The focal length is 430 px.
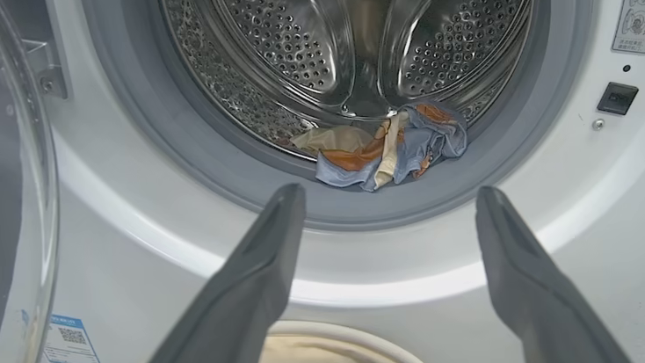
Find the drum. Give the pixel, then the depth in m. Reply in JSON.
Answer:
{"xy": [366, 44], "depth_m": 0.639}

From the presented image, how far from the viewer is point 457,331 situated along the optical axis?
0.420 m

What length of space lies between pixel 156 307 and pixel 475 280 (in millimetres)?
305

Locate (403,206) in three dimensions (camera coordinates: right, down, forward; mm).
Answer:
(71, 22, 369)

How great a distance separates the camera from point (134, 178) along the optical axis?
0.389m

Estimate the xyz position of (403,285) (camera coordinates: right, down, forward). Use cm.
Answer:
(7.9, 10.0, 41.1)

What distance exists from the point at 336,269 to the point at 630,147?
276 mm

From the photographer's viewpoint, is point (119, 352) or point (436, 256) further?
point (119, 352)

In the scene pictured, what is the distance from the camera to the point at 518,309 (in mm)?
77

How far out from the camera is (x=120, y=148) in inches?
14.74

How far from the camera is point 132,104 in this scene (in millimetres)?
347

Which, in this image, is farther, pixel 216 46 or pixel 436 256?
pixel 216 46

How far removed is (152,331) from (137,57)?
0.284 meters

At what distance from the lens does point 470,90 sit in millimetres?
643

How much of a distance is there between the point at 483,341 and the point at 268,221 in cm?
40.1

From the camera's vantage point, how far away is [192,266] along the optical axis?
0.414 meters

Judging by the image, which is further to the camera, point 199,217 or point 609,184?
point 199,217

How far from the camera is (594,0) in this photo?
24.0cm
